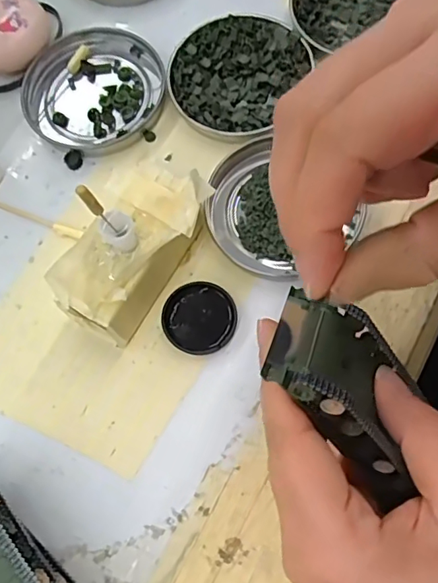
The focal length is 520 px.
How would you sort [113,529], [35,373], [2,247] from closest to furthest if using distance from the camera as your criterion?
[113,529] < [35,373] < [2,247]

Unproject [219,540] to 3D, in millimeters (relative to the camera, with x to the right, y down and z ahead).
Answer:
(0, 111, 221)

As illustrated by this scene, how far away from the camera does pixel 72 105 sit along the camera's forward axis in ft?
1.026

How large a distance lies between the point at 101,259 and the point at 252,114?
0.399 feet

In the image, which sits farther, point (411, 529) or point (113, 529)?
point (113, 529)

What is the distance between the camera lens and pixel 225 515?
0.736ft

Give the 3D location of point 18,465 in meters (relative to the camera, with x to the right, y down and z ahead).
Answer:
(-0.094, 0.082, 0.242)

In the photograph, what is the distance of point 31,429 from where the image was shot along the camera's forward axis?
0.248 metres

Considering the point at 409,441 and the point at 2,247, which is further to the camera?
the point at 2,247

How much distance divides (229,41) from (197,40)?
0.019 m

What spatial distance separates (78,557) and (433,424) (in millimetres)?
163

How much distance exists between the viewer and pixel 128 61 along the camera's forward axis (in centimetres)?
31.7

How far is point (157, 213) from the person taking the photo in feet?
0.801

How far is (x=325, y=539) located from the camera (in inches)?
5.98

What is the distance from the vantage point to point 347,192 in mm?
129

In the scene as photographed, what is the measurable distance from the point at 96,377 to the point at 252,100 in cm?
17.4

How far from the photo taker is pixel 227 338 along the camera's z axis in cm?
25.1

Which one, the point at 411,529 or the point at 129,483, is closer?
the point at 411,529

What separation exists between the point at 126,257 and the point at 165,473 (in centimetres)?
10.0

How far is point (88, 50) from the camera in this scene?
12.64 inches

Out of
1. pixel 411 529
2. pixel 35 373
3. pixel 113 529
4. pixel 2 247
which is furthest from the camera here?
pixel 2 247

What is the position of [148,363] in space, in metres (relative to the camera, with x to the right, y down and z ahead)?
(-0.035, 0.036, 0.254)
